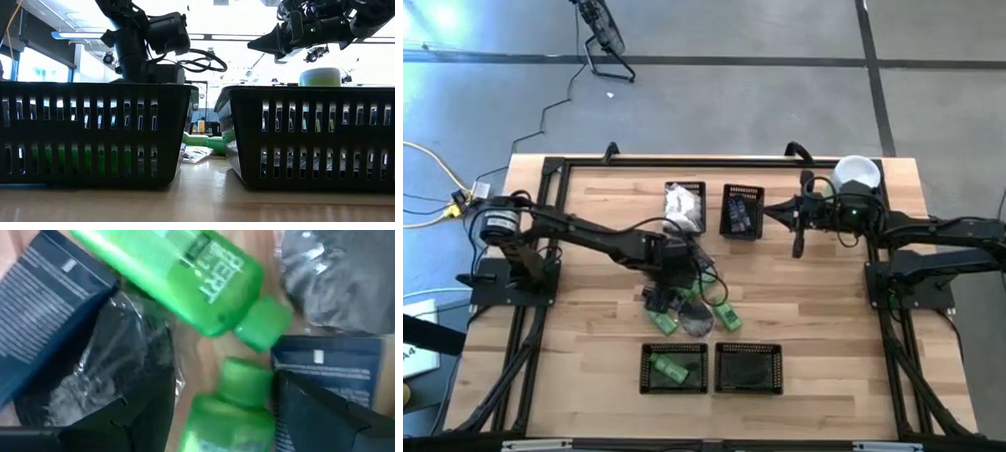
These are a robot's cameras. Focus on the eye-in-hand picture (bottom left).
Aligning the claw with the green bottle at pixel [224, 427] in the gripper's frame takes 0.2 cm to the left and 0.8 cm down.
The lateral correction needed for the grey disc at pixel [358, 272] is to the right.
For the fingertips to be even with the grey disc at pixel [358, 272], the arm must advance 0.7 cm.
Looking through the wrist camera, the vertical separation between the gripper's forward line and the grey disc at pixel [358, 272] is 4.8 cm up.
